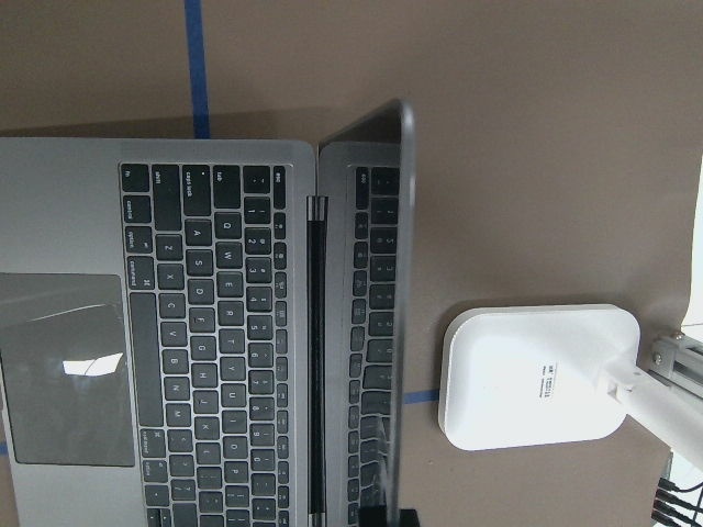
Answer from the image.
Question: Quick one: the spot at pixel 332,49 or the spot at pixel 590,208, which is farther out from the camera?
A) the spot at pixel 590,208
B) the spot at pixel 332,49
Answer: A

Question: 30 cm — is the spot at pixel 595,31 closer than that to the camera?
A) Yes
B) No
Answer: B

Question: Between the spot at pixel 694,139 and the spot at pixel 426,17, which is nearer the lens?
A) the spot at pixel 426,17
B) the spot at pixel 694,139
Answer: A

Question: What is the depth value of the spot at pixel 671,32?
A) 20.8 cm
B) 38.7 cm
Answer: B

